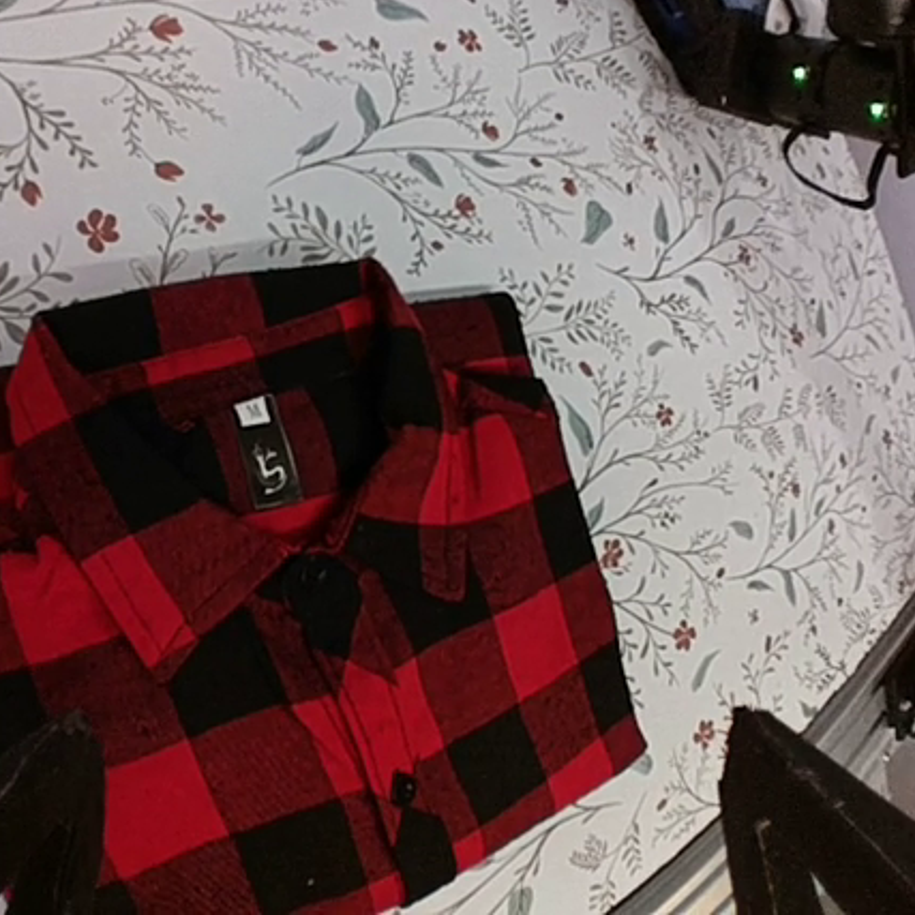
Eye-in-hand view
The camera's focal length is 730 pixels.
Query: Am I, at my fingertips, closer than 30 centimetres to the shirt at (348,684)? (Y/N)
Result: Y
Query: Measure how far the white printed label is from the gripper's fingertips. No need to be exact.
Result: roughly 16 centimetres
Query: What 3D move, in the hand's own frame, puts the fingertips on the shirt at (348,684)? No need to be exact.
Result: left 2 centimetres, down 10 centimetres and forward 10 centimetres
